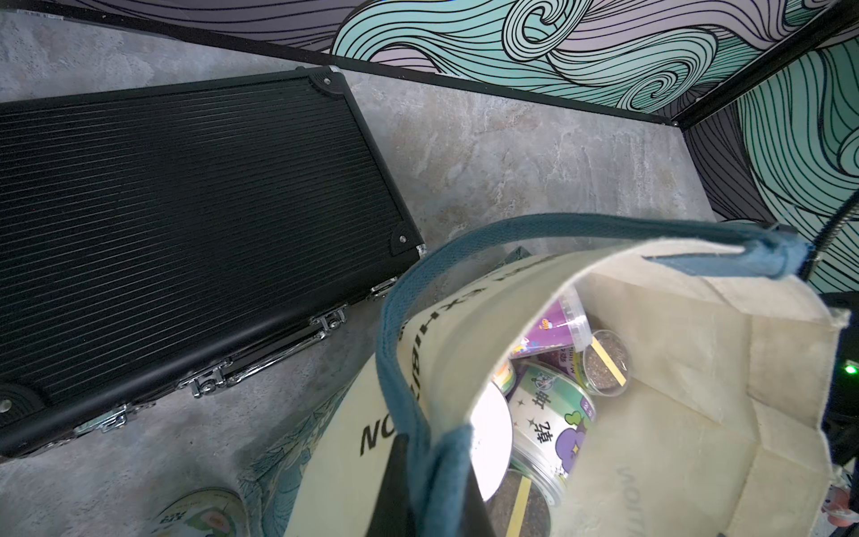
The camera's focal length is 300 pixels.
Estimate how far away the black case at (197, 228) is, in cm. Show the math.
Actual span ≈ 22.3 cm
Endpoints: (180, 84), (216, 389)
Apparent span = √((216 − 180)² + (389 − 84)²) = 307 px
Depth = focal length × actual span ÷ apparent span = 300 × 22.3 ÷ 307 = 21.8 cm
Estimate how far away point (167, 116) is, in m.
0.229
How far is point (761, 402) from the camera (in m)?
0.223
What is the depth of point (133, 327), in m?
0.189
